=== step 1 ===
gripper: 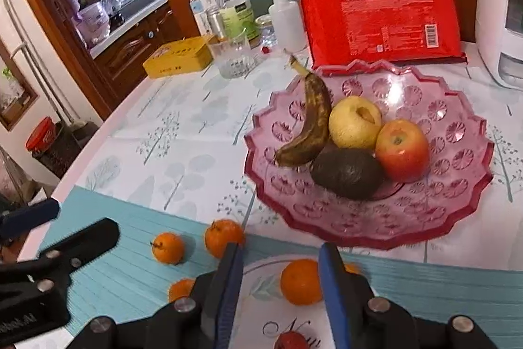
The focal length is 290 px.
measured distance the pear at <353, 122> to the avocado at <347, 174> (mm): 68
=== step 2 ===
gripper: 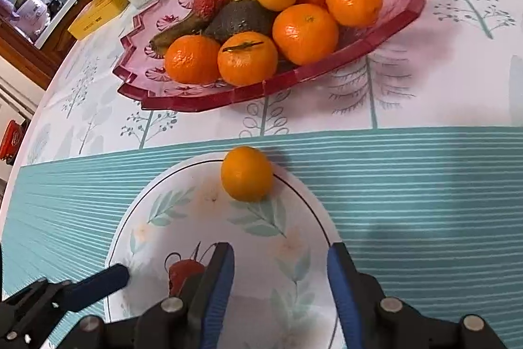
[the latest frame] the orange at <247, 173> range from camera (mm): 167
